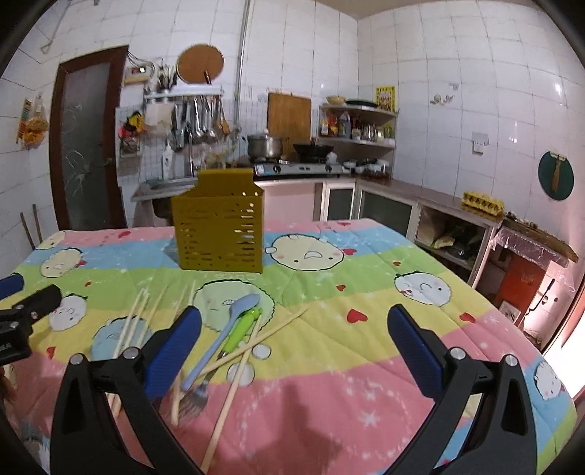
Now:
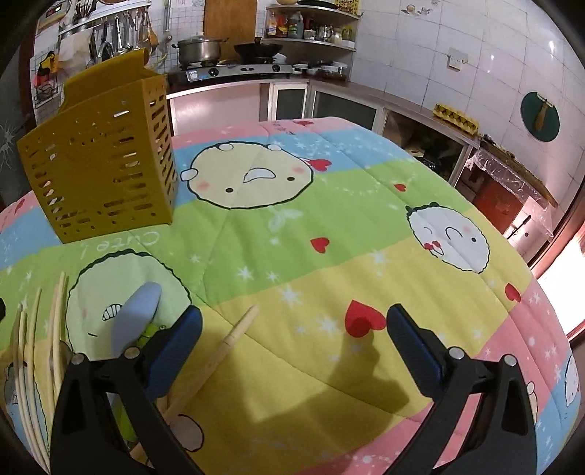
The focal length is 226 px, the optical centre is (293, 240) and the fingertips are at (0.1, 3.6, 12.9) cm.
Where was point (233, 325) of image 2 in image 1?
[293, 313]
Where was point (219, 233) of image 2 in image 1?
[290, 279]
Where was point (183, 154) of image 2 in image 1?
[266, 237]
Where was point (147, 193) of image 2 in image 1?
[253, 254]
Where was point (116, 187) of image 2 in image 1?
[234, 246]
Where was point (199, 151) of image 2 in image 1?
[276, 237]
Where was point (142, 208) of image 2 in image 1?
[247, 261]
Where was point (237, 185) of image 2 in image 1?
[300, 259]
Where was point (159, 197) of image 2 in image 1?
[259, 257]
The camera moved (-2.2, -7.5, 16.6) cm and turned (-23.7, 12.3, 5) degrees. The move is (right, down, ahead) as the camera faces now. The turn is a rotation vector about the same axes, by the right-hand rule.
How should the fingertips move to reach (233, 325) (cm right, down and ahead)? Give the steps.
Same point in image 1: (293, 313)
Lens distortion: small
With the camera's turn undone = (293, 313) rotated by (23.7, -12.3, -5) degrees = (246, 219)
Parallax in y = 219 - 325 = -106 px
Pixels from centre = 219 - 240 = -21 px
Depth = (focal length × move down - pixels from centre × move ahead) / parallax = (226 × (-7.5) - (-21) × 16.6) / (-106) = (-1695 - (-348.6)) / (-106) = -1346.4 / (-106) = 12.7 cm
Right of the camera ≈ -3.6 cm
Down from the camera ≈ 5.2 cm
Offset = (right, down, depth) - fingertips = (-3.6, 5.2, 12.7) - (0.1, 3.6, 12.9) = (-3.7, 1.6, -0.2) cm
Between the fingers? maybe
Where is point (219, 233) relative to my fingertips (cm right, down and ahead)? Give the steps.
Same point in image 1: (290, 279)
Lens distortion: small
With the camera's turn undone = (290, 279) rotated by (23.7, -12.3, -5) degrees = (239, 186)
Parallax in y = 186 - 233 = -47 px
Pixels from centre = 186 - 240 = -54 px
Depth = (focal length × move down - pixels from centre × move ahead) / parallax = (226 × (-7.5) - (-54) × 16.6) / (-47) = (-1695 - (-896.4)) / (-47) = -798.6 / (-47) = 17.0 cm
Right of the camera ≈ -5.8 cm
Down from the camera ≈ -0.5 cm
Offset = (right, down, depth) - fingertips = (-5.8, -0.5, 17.0) - (0.1, 3.6, 12.9) = (-5.9, -4.1, 4.1) cm
Between the fingers? no
